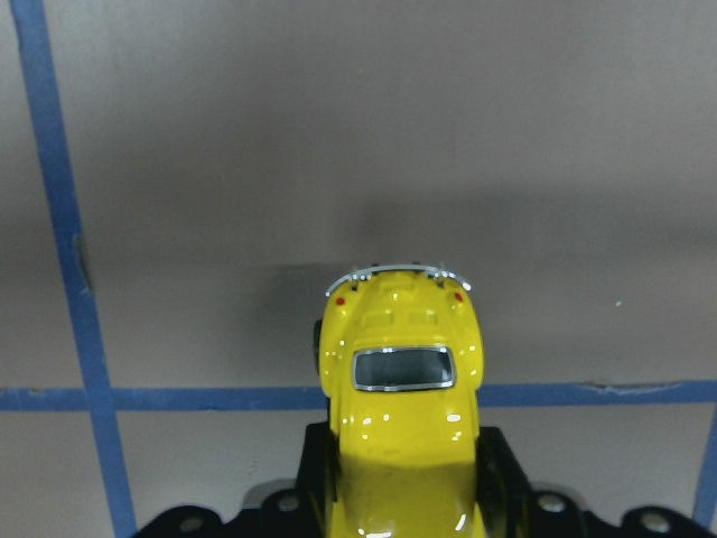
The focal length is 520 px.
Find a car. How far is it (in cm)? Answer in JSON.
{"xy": [399, 346], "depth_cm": 13.4}
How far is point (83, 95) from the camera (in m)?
0.167
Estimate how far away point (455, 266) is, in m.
0.184
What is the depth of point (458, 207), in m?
0.178
